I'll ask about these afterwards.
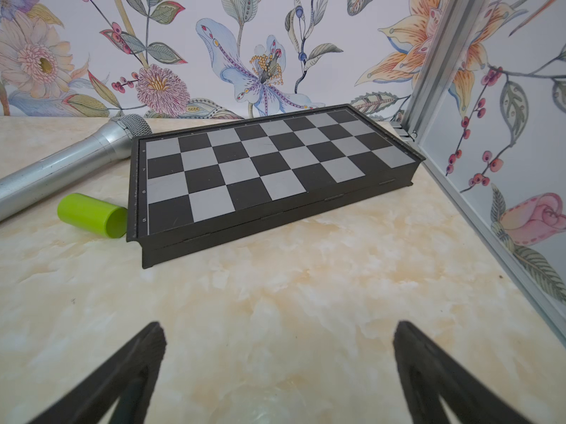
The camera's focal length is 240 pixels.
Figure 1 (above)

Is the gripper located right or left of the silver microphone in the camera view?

Right

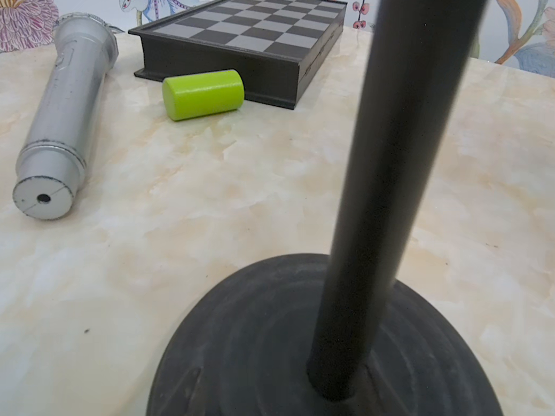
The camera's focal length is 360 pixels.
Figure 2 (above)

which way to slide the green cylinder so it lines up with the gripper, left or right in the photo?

Right

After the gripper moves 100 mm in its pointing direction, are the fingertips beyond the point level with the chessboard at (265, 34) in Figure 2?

No

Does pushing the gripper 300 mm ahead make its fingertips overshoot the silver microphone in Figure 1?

Yes

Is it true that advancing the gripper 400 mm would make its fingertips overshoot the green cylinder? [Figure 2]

Yes

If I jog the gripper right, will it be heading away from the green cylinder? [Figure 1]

Yes

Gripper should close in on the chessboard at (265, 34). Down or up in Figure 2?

Up

